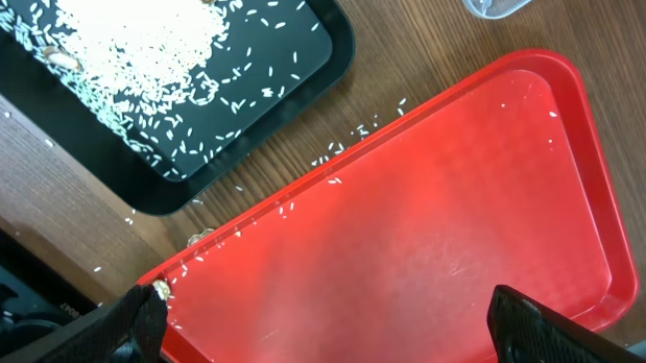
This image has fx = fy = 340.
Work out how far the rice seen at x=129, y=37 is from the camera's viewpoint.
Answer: 22.7 cm
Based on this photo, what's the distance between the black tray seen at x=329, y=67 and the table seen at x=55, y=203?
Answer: 24.0 cm
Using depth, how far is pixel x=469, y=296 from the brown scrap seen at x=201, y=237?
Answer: 25.4 cm
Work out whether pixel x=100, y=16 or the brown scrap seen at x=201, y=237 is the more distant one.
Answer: the brown scrap seen at x=201, y=237
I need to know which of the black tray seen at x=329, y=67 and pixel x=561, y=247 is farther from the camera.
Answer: pixel x=561, y=247
